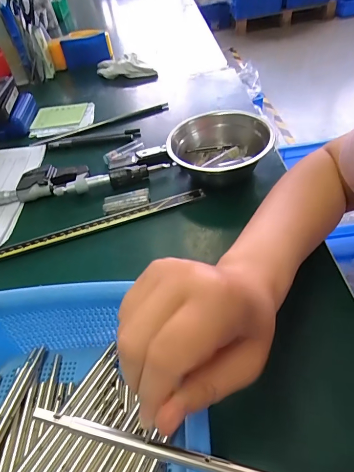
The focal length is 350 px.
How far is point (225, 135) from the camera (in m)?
0.42
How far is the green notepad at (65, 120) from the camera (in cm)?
61.8
